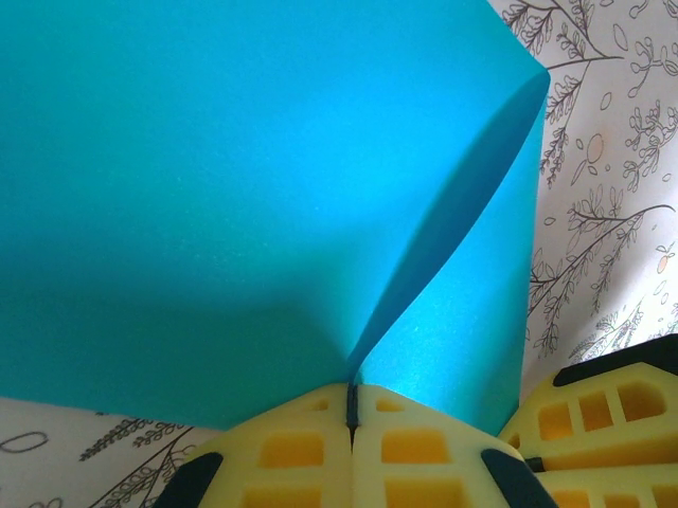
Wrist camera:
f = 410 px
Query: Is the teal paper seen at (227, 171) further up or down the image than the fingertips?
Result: up
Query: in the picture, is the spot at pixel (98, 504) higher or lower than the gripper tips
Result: lower
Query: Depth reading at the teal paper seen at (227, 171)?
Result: about 6.6 cm
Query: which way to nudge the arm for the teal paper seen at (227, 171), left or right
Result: left
